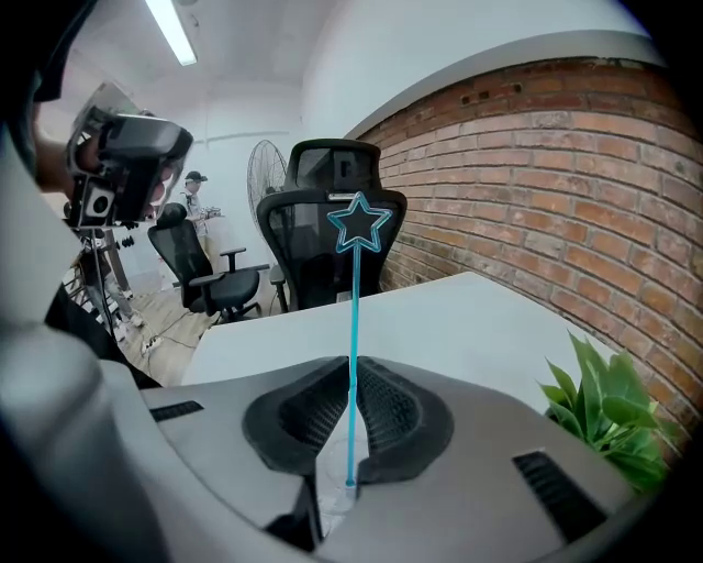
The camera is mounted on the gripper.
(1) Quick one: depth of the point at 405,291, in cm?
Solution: 42.8
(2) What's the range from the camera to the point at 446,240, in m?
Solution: 0.616
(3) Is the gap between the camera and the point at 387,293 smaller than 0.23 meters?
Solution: no
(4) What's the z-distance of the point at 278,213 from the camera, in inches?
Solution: 18.2
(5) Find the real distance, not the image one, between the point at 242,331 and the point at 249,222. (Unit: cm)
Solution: 259.7
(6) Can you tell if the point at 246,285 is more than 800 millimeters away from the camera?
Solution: yes
